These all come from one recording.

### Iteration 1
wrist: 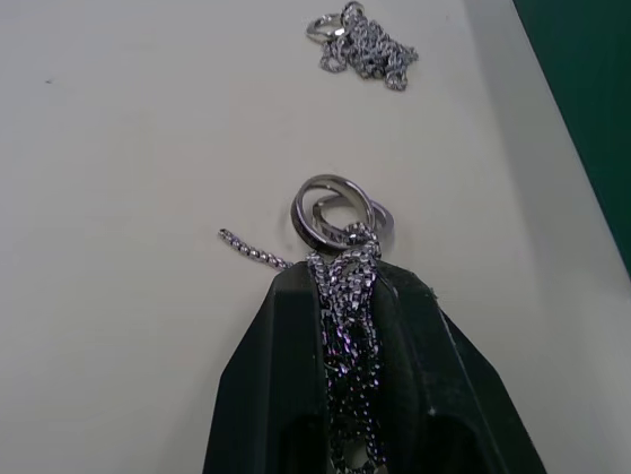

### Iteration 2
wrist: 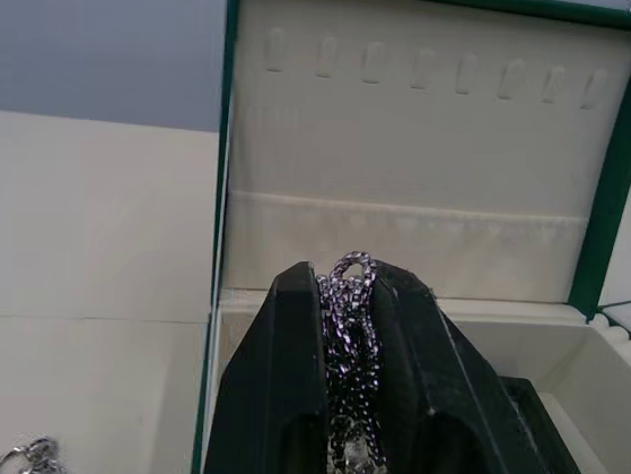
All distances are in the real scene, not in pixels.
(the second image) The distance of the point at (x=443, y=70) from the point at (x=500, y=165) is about 62 mm.
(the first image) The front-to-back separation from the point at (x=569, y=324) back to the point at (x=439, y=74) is 69 mm.
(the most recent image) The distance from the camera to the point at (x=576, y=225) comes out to 270 mm.
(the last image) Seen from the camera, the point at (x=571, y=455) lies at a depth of 228 mm.
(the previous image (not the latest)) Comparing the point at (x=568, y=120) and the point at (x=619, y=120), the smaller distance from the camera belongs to the point at (x=619, y=120).
